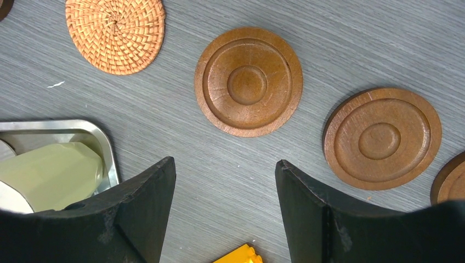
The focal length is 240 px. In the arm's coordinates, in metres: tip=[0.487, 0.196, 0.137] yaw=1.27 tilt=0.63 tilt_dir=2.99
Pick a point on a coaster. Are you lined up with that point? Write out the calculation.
Coaster: at (249, 79)
Where the gripper would land if lowered straight down: (238, 125)
Error right in the picture ≈ 0.011 m
Error up in the picture ≈ 0.048 m
Picture right, in the arm's axes = (cos(yaw), sin(yaw)) = (cos(1.27), sin(1.27)) = (0.296, 0.955)
Picture up, in the arm's axes = (-sin(yaw), cos(yaw)) = (-0.955, 0.296)
Move = error right × picture right + error up × picture up = 0.011 × (0.296, 0.955) + 0.048 × (-0.955, 0.296) = (-0.043, 0.025) m
Goal = tip + move = (0.487, 0.196) + (-0.043, 0.025) = (0.444, 0.221) m
Distance to move = √((-0.043)² + 0.025²) = 0.050 m
Lined up (within 0.02 m)? 0.050 ≥ 0.02, so no
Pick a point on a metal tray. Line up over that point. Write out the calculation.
Metal tray: at (28, 135)
Where the gripper would land if lowered straight down: (238, 125)
Error right in the picture ≈ -0.271 m
Error up in the picture ≈ -0.021 m
Picture right, in the arm's axes = (cos(yaw), sin(yaw)) = (cos(1.27), sin(1.27)) = (0.296, 0.955)
Picture up, in the arm's axes = (-sin(yaw), cos(yaw)) = (-0.955, 0.296)
Move = error right × picture right + error up × picture up = -0.271 × (0.296, 0.955) + (-0.021) × (-0.955, 0.296) = (-0.060, -0.265) m
Goal = tip + move = (0.487, 0.196) + (-0.060, -0.265) = (0.427, -0.069) m
Distance to move = √((-0.060)² + (-0.265)²) = 0.272 m
Lined up to begin with (within 0.02 m)? 0.272 ≥ 0.02, so no
